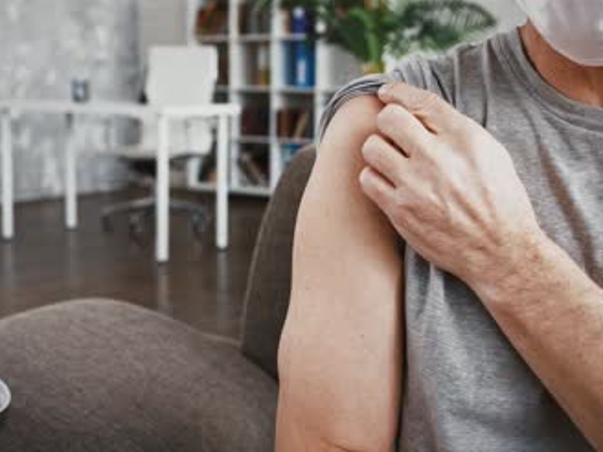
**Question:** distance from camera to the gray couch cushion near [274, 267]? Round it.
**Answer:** ~237 cm.

